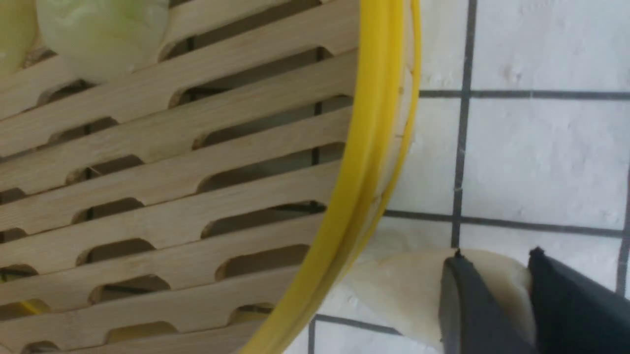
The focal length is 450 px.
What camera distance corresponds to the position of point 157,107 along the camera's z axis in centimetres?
14.6

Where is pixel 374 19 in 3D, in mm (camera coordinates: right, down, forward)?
(10, -33, 88)

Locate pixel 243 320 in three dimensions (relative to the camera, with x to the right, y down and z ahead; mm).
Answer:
(-26, 44, 145)

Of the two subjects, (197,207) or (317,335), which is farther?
(317,335)

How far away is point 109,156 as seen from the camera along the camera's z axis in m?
0.15

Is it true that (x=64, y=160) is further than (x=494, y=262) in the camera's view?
Yes

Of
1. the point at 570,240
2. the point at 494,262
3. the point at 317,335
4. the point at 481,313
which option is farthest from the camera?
the point at 317,335

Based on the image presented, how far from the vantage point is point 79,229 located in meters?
0.16

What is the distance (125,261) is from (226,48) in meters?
0.08

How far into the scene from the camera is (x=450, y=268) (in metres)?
0.10

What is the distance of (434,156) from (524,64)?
1.54 inches

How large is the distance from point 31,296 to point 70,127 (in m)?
0.07

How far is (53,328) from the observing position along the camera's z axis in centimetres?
16.2

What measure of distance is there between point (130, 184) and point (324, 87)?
7.5 cm

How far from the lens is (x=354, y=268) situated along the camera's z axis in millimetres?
160

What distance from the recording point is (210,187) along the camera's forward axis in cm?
14.8

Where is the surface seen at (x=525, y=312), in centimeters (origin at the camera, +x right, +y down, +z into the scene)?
(4.6, 3.0, 10.4)

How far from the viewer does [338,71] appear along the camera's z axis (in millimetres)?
127

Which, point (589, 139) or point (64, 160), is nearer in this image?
point (589, 139)

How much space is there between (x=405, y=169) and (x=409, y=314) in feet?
0.16

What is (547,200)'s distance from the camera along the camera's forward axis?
0.14m

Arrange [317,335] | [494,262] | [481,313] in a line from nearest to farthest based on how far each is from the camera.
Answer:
1. [481,313]
2. [494,262]
3. [317,335]

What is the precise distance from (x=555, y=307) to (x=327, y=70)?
0.08m
